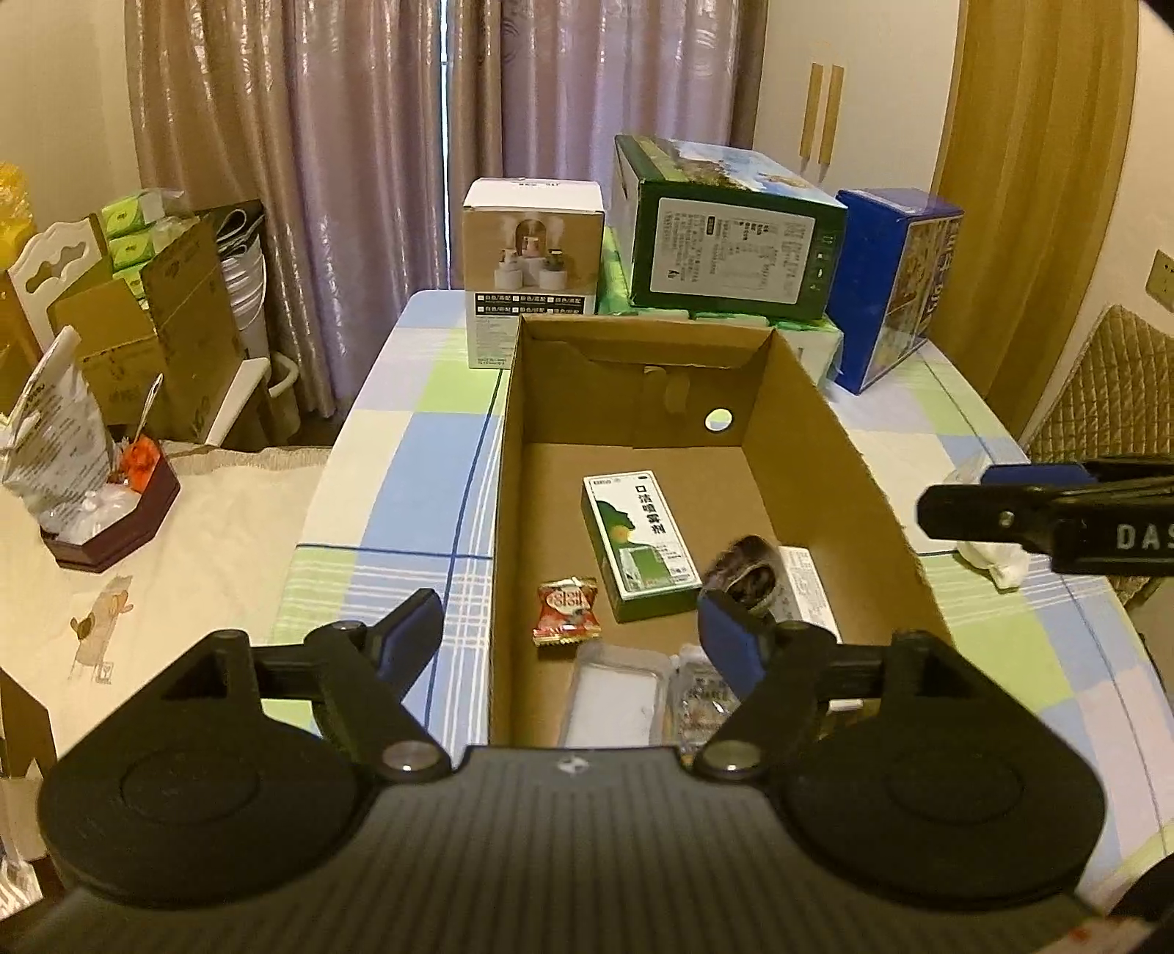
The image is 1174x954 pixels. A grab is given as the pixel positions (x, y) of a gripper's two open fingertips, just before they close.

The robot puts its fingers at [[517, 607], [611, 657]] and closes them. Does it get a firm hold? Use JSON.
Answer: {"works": true}

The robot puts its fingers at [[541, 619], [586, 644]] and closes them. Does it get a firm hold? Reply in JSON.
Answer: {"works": false, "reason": "too_narrow"}

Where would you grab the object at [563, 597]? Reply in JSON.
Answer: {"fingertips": [[552, 572], [570, 672]]}

